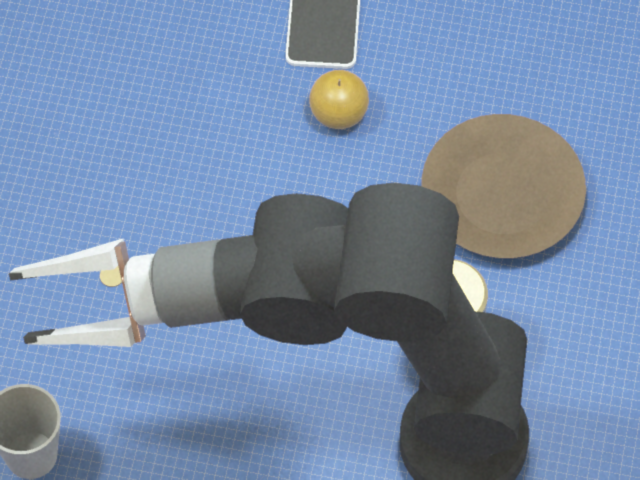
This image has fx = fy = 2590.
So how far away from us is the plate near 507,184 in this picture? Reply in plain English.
2.67 meters, roughly.
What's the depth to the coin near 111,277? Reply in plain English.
Roughly 2.62 meters from the viewpoint.
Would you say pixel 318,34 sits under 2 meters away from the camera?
no
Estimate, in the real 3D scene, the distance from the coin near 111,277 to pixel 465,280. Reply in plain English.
roughly 0.37 meters
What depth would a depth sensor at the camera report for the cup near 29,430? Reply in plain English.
About 2.53 meters from the camera.
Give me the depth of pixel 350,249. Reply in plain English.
2.19 meters, roughly.
